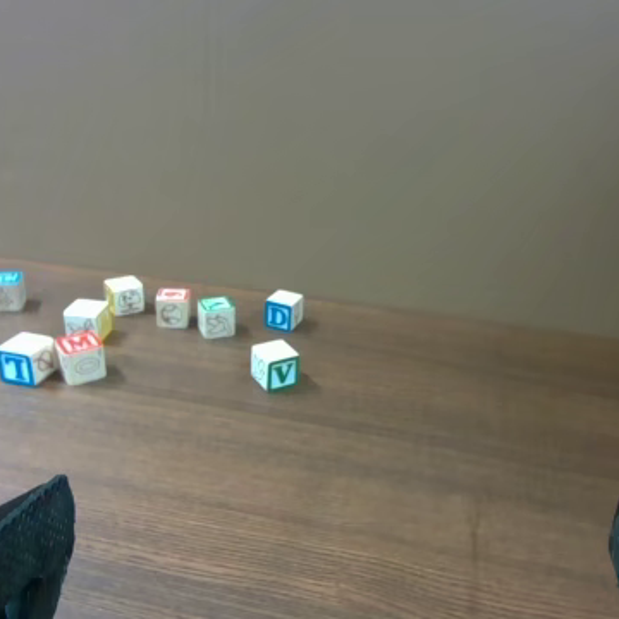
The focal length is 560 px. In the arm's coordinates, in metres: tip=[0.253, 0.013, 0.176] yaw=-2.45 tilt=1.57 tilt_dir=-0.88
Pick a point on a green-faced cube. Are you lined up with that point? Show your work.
Green-faced cube: at (274, 358)
Spot straight below the gripper: below the picture
Gap right in the picture ≈ -0.043 m
Gap up in the picture ≈ 0.323 m
Picture right, in the arm's axes = (cos(yaw), sin(yaw)) = (cos(-2.45), sin(-2.45)) = (-0.770, -0.638)
Picture up, in the arm's axes = (-sin(yaw), cos(yaw)) = (0.638, -0.770)
Move = gap right × picture right + gap up × picture up = -0.043 × (-0.770, -0.638) + 0.323 × (0.638, -0.770) = (0.239, -0.221) m
New position = tip + move = (0.253, 0.013) + (0.239, -0.221) = (0.492, -0.208) m
Distance to move = √(0.239² + (-0.221)²) = 0.326 m
Lined up (within 0.02 m)? 0.326 ≥ 0.02, so no
